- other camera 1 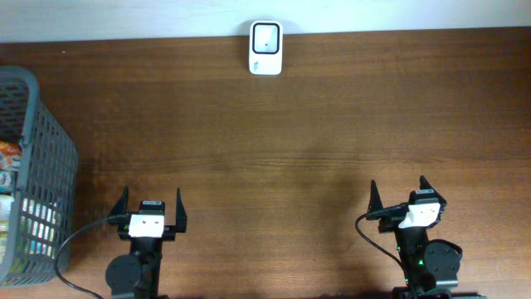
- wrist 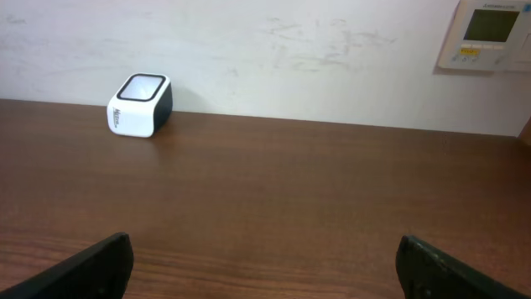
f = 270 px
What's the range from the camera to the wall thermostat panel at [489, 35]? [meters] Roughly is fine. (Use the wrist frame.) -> approx. 0.52 m
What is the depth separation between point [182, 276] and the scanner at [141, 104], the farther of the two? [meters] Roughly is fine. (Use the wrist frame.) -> approx. 0.22 m
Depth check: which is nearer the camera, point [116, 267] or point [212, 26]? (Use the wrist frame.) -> point [116, 267]
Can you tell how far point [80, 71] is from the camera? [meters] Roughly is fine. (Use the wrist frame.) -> approx. 0.60 m
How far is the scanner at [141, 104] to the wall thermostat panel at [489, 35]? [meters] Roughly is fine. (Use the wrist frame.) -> approx. 0.67 m
